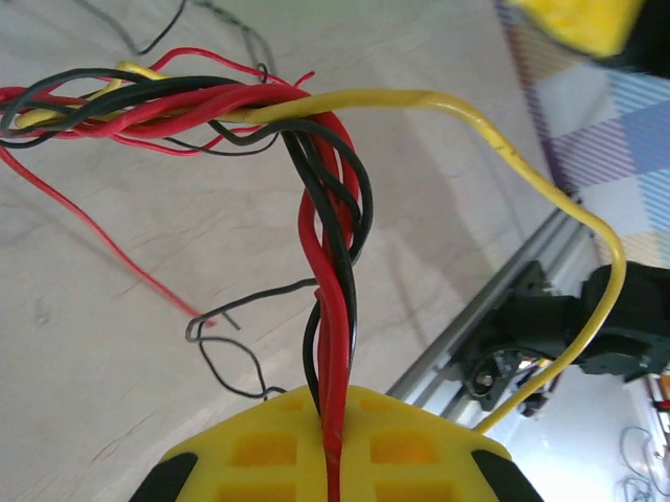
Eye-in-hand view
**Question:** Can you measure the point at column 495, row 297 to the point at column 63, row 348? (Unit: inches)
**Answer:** 14.9in

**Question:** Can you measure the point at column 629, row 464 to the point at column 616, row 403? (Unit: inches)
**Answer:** 3.8in

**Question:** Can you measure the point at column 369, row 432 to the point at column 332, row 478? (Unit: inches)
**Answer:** 0.4in

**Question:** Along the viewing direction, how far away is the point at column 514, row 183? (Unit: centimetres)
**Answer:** 49.6cm

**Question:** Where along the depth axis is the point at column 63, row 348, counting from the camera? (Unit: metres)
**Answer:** 0.189m

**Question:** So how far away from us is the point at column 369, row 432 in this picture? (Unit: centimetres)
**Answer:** 6.9cm

